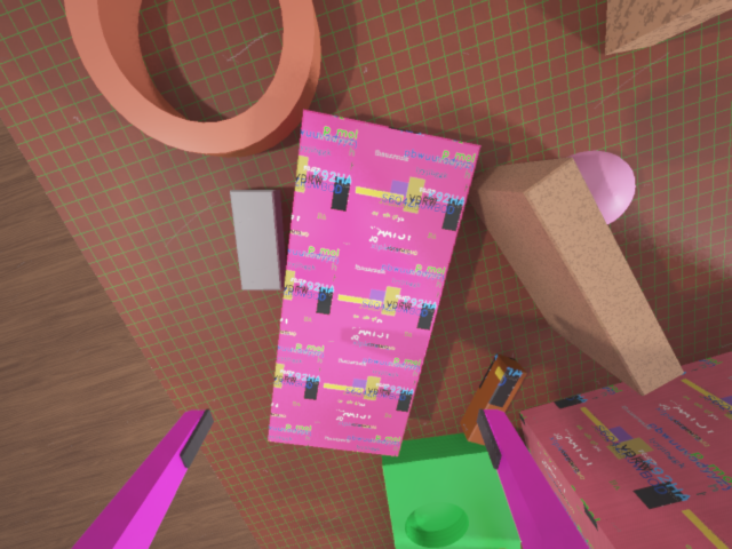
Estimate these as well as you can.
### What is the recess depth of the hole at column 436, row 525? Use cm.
1.2 cm

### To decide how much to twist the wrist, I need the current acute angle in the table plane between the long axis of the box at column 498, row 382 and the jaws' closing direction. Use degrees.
70 deg

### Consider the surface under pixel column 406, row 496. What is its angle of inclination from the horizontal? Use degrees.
0 deg

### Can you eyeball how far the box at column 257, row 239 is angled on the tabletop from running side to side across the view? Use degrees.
90 deg

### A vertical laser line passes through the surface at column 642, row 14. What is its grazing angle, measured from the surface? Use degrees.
0 deg

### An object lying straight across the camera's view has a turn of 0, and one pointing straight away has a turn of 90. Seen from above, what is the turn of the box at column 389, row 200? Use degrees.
80 deg

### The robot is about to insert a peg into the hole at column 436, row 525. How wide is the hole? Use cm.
4.8 cm

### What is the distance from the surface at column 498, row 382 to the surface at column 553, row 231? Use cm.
11.9 cm

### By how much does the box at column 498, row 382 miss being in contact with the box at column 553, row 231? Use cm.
3.1 cm

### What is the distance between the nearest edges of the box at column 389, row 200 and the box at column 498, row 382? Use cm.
5.0 cm

